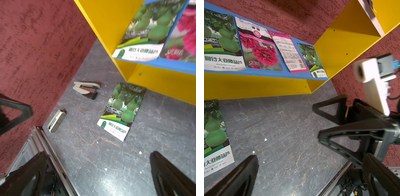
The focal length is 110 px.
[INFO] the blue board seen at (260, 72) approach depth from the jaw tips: 23cm
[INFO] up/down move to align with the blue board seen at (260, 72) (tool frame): 1cm up
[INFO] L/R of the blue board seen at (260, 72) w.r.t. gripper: left
